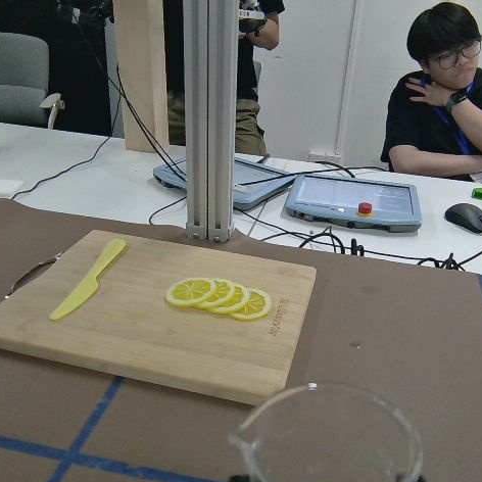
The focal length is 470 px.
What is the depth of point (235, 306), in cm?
53.4
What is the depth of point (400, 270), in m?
0.681
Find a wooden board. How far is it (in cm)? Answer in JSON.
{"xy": [126, 332], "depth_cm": 49.7}
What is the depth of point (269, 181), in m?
1.130
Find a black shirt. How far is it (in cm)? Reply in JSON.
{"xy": [414, 125], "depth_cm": 153.1}
